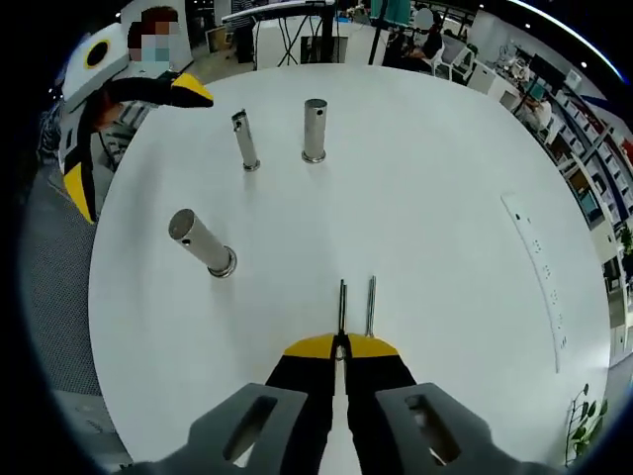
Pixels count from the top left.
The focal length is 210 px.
**Question:** What's the distance from my viewpoint to the point at (455, 105)?
(a) 33.9 cm
(b) 69.7 cm
**Answer:** a

**Question:** Which is closest to the camera between the point at (198, 332) and the point at (430, 246)?
(a) the point at (430, 246)
(b) the point at (198, 332)
**Answer:** b

**Question:** Can you tell how far the cotter pin @ (342, 300) is from the camera?
(a) 26.7 cm
(b) 15.0 cm
**Answer:** b

**Question:** What depth would a depth sensor at the camera report for the point at (169, 214)?
(a) 16.9 cm
(b) 26.6 cm
(c) 42.1 cm
(d) 66.6 cm
**Answer:** a

**Question:** From where this photo was taken, how far away is the point at (301, 252)?
(a) 16.4 cm
(b) 57.2 cm
(c) 30.6 cm
**Answer:** a

**Question:** Answer this for the image: the point at (498, 296) closer to the camera than the point at (465, 205)?
(a) No
(b) Yes
**Answer:** b

